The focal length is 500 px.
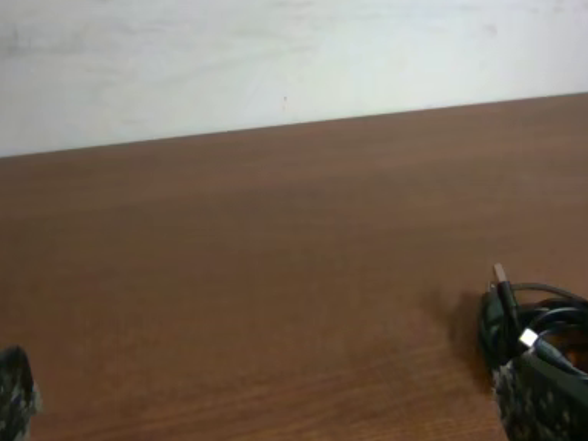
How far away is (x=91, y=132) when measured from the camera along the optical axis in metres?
0.588

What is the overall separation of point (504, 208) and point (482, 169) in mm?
76

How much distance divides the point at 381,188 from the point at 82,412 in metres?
0.325

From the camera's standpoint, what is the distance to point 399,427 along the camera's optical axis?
0.274m

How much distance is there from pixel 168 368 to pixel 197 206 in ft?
0.632

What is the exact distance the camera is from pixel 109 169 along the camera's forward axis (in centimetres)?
54.3

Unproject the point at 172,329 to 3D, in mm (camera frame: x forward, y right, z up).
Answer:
(338, -83, -74)

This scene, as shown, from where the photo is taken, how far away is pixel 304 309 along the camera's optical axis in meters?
0.352

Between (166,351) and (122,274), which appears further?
(122,274)

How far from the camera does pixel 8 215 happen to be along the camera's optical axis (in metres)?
0.467

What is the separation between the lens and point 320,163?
1.771 feet

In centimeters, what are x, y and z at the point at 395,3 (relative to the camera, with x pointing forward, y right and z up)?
(58.3, 11.9, 25.6)

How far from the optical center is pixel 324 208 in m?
0.463

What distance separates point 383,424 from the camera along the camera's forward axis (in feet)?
0.906

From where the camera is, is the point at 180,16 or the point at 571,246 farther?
the point at 180,16

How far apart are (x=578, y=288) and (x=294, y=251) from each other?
21.0cm

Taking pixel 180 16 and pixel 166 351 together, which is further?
pixel 180 16

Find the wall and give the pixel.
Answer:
(247, 17)
